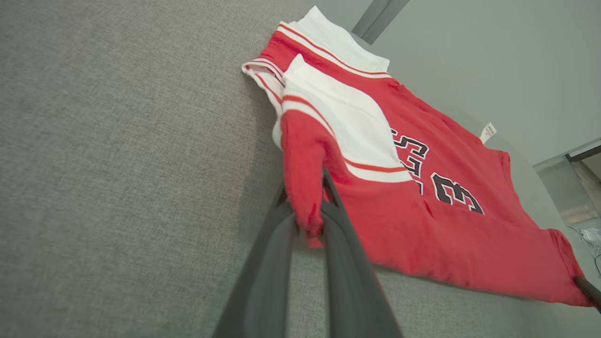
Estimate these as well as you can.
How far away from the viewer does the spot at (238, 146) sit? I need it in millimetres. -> 162 millimetres.
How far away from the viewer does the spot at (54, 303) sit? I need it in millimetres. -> 95 millimetres.
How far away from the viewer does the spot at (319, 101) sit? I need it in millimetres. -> 198 millimetres.
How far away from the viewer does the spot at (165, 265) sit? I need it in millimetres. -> 118 millimetres.
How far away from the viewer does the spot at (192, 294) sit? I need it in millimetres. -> 119 millimetres.
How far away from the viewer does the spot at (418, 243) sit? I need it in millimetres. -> 191 millimetres.
